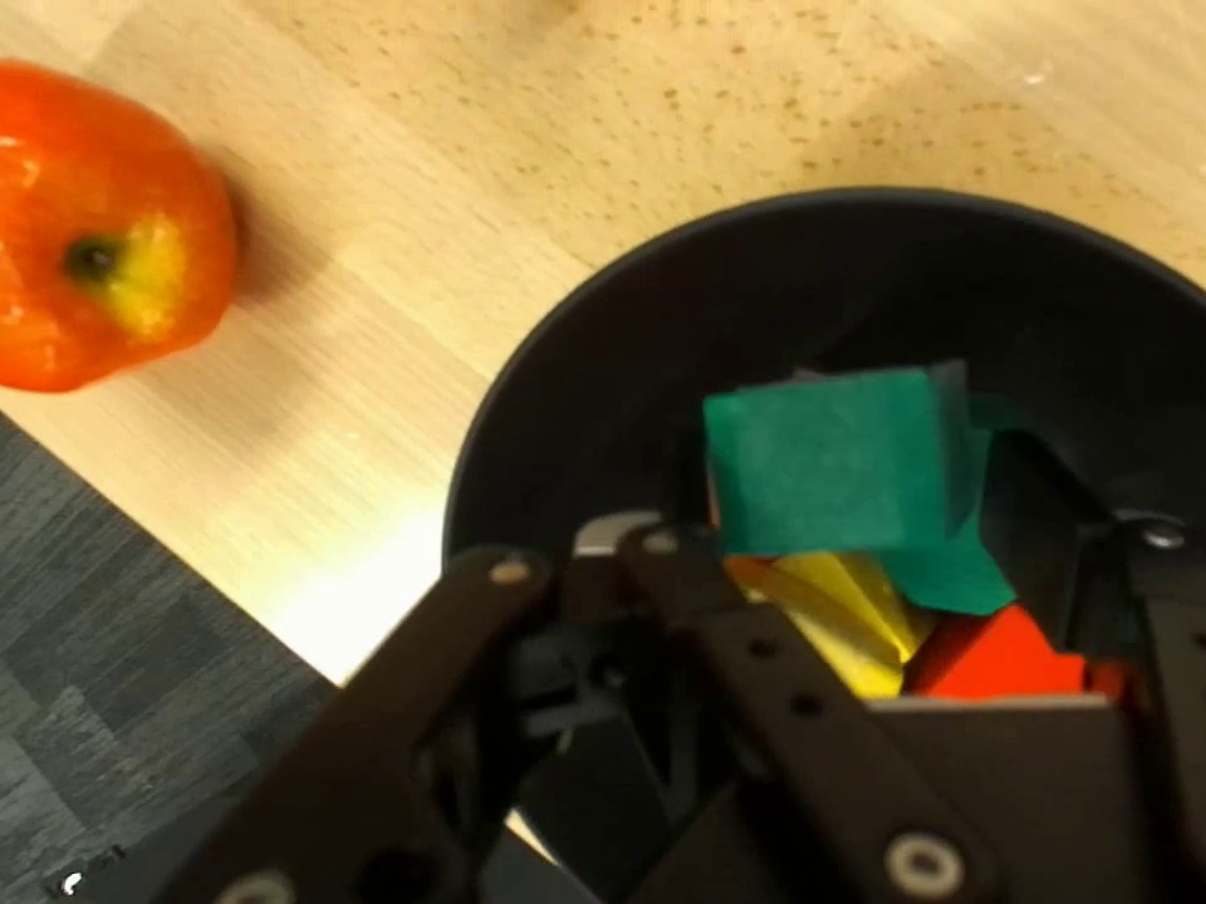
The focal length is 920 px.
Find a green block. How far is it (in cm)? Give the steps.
Position in the image: (838, 450)
Endpoints: (832, 379), (848, 549)
Size in the image = √((848 − 832)² + (549 − 379)²) = 171 px
Real size ≈ 2.7 cm
Depth = focal length × real size / size in the image = 920 × 2.7 / 171 = 14.5 cm
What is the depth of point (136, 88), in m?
0.25
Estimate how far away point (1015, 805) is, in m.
0.08
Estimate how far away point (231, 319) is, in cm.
26.7
